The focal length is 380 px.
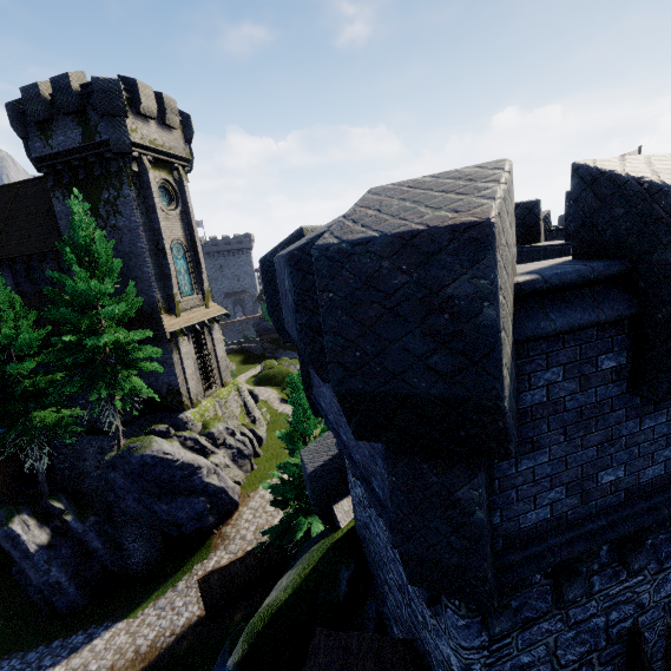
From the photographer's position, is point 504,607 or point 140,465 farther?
point 140,465

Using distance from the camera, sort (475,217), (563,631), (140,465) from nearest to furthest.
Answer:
(475,217), (563,631), (140,465)

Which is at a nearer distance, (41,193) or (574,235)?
(574,235)

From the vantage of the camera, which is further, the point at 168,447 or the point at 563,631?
the point at 168,447

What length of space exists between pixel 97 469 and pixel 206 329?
1119cm

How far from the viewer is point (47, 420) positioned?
20267 mm

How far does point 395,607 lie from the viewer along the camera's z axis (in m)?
6.81

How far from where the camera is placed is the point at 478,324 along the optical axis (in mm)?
2430

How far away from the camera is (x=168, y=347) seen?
983 inches

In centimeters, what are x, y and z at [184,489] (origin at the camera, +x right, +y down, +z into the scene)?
(-853, 876, 2186)

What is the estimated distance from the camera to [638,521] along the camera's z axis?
4.03 metres

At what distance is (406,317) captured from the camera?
2.67m

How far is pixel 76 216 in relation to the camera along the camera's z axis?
17845 mm

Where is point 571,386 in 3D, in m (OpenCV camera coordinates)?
(2.15, 0.46, 3.35)

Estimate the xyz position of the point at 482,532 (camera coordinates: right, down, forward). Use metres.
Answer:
(1.27, 1.69, 3.21)

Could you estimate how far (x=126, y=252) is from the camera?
2405 centimetres

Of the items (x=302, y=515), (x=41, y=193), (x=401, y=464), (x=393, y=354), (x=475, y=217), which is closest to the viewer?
(x=475, y=217)

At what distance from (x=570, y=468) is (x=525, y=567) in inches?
44.0

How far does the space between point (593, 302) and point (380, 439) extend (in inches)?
88.2

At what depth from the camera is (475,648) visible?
14.0ft

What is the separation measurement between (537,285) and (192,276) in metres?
27.5

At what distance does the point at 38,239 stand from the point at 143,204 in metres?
8.02

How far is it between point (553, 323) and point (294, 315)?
9.86 feet
